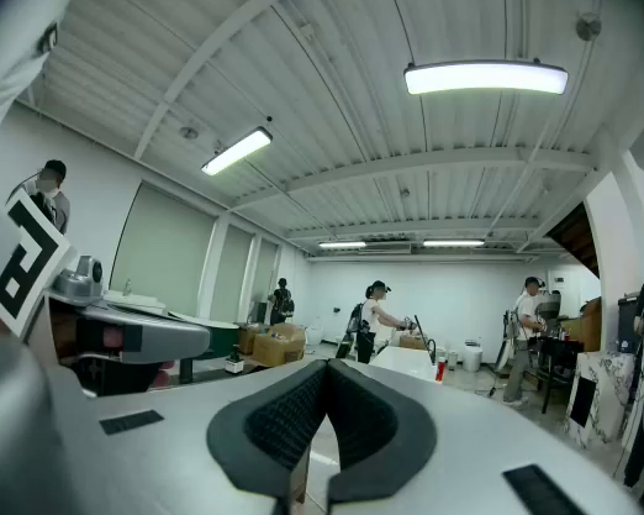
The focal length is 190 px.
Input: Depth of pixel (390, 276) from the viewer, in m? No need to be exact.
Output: ~4.7 m
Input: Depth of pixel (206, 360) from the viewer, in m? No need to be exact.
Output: ~2.4 m
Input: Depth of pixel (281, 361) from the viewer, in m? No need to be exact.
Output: ~2.8 m
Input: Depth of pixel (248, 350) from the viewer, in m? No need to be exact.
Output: ~3.1 m
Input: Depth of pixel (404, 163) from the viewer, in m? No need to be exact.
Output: ~1.9 m
